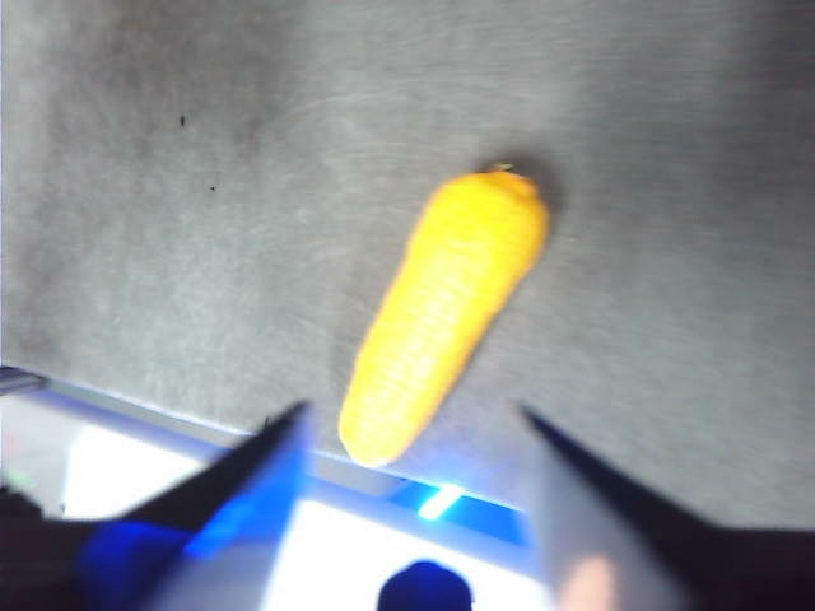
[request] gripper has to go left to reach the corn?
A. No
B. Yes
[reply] A.
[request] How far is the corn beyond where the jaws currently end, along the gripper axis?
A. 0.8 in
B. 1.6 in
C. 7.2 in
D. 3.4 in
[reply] D.
